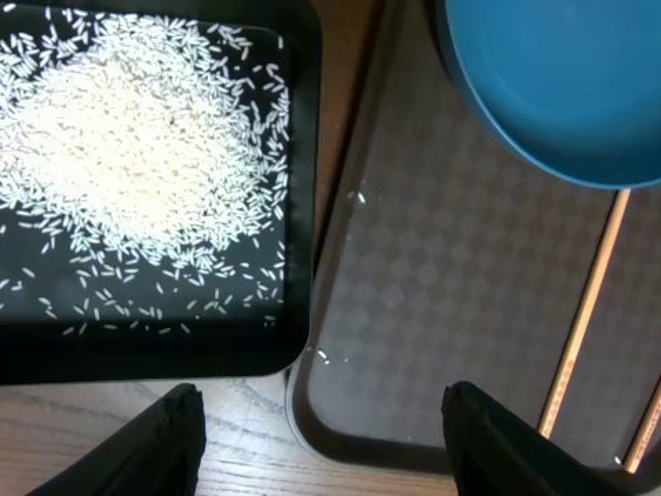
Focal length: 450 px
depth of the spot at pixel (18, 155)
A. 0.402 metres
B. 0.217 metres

B. 0.217 metres

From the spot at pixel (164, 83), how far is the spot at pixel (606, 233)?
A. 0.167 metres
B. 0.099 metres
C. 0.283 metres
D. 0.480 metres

C. 0.283 metres

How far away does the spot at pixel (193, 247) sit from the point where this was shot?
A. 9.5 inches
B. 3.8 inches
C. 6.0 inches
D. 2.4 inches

A. 9.5 inches

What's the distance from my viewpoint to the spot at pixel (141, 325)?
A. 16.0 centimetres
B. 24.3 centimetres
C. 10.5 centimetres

B. 24.3 centimetres

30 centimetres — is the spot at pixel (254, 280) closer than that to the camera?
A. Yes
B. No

A. Yes

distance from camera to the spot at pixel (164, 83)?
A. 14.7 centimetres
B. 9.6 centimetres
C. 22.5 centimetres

C. 22.5 centimetres

